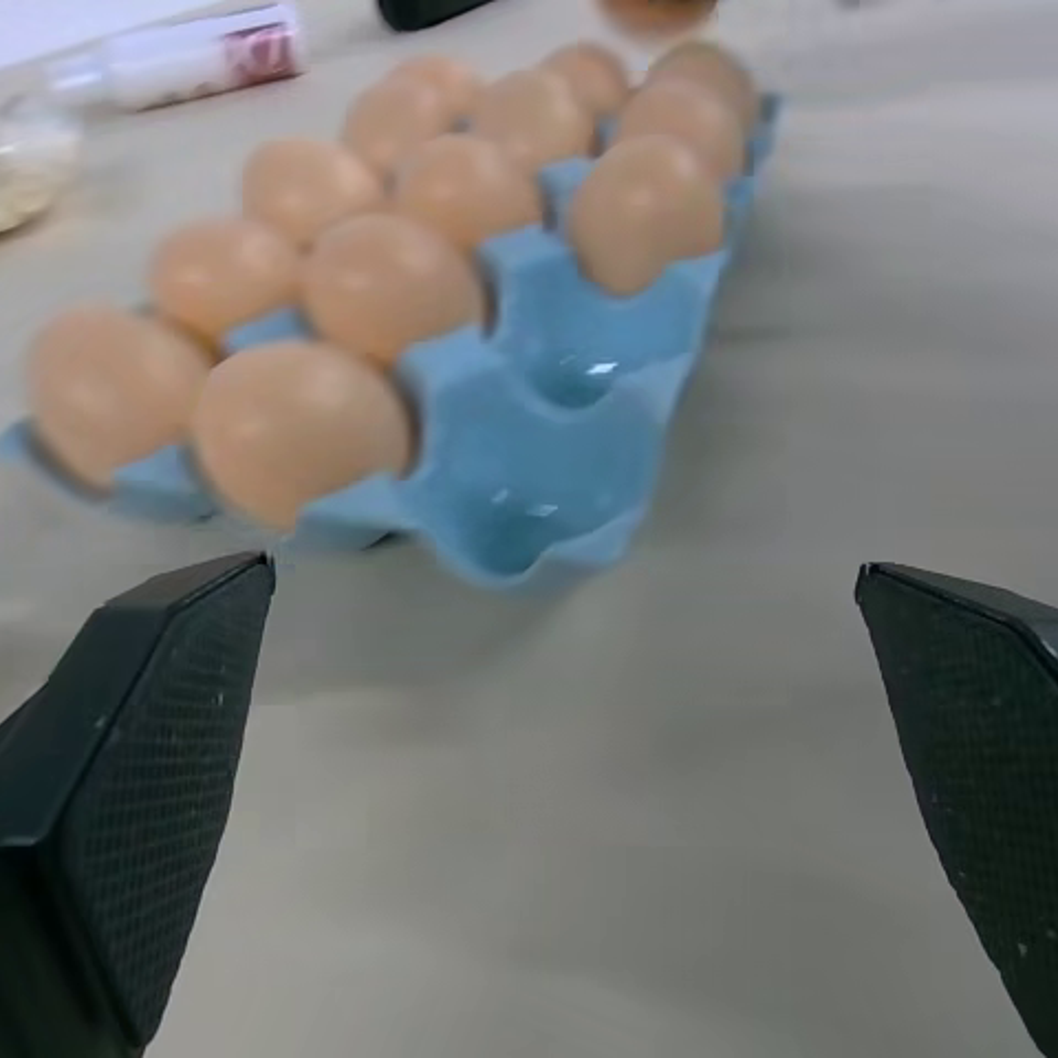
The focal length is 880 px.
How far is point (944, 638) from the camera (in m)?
0.09
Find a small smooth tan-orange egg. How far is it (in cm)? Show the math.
Position in the image: (298, 419)
Endpoints: (204, 471), (387, 379)
Apparent size = √((387 - 204)² + (471 - 379)²) = 205 px
Actual size ≈ 4.0 cm
Distance = focal length × actual size / apparent size = 880 × 4.0 / 205 = 17.2 cm
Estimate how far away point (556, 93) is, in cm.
26.2
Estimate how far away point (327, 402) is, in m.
0.17
